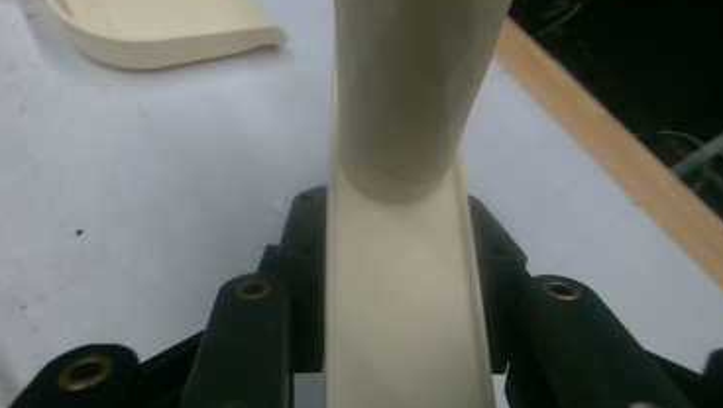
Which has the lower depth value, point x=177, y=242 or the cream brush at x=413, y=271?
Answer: the cream brush at x=413, y=271
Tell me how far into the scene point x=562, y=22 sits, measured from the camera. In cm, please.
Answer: 164.4 cm
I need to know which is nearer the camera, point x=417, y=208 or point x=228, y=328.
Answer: point x=228, y=328
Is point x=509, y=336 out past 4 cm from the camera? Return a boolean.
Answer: true
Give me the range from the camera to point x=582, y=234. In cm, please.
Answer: 23.4 cm
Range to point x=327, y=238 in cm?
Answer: 8.4 cm
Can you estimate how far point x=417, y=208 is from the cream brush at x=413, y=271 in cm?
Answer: 1.4 cm
